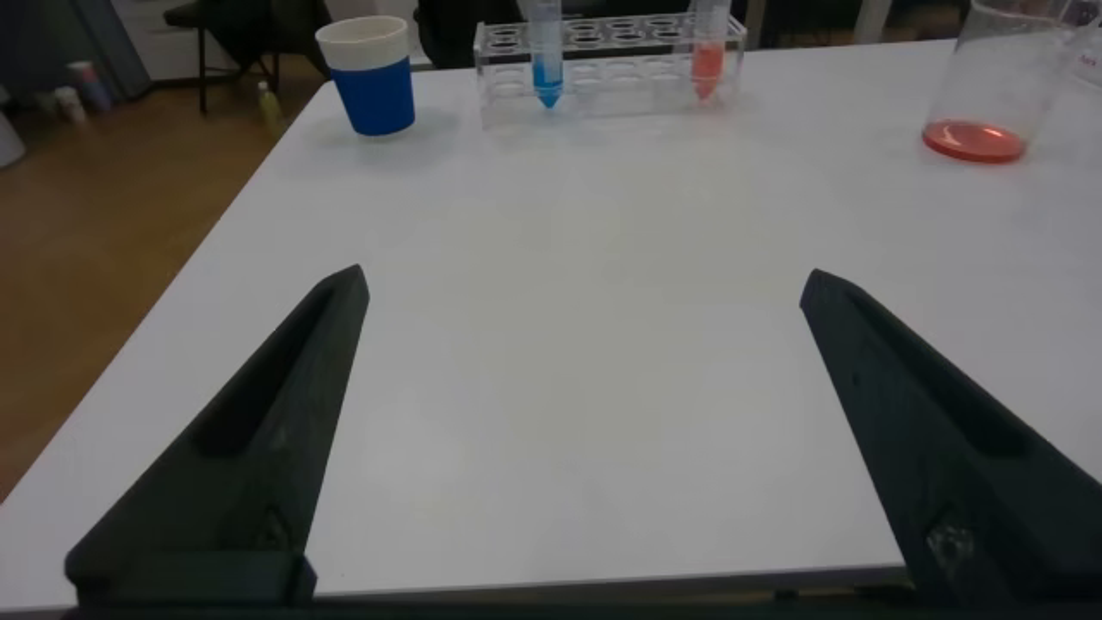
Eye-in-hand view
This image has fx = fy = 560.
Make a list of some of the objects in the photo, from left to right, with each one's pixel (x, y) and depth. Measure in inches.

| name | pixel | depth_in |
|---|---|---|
| small bottle | [68, 97] | 98.1 |
| small bottle | [93, 90] | 99.2 |
| small bottle | [274, 119] | 86.4 |
| blue and white cup | [367, 57] | 17.9 |
| tube with blue liquid | [541, 90] | 19.8 |
| clear test tube rack | [634, 64] | 22.8 |
| tube with red liquid | [708, 49] | 19.3 |
| clear beaker | [1009, 61] | 14.8 |

